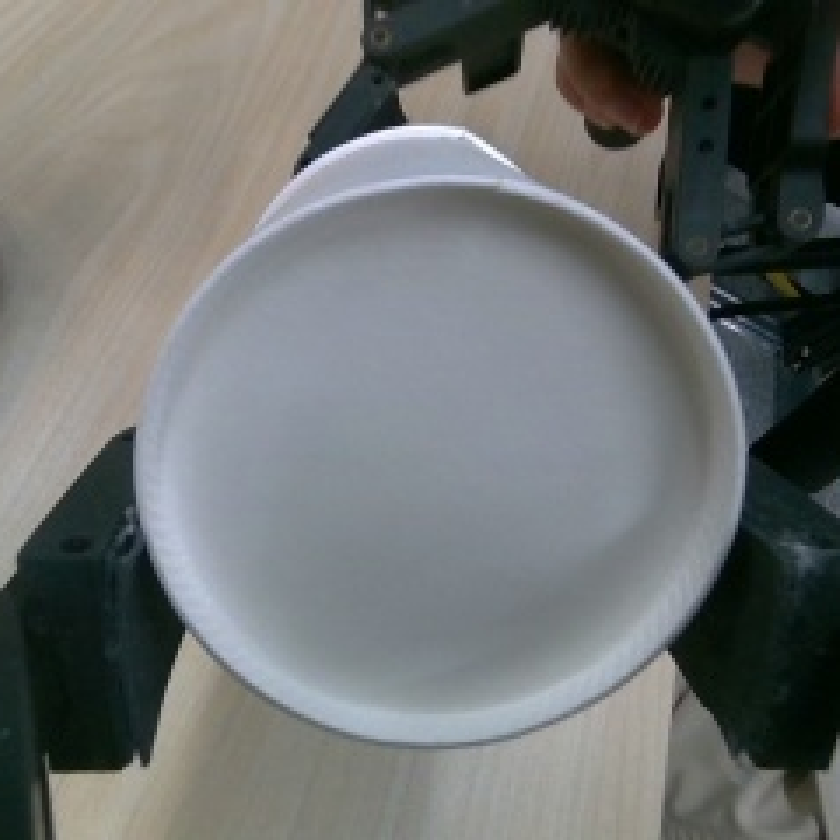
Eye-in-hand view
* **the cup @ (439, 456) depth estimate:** 73 millimeters
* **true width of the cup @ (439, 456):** 56 millimeters
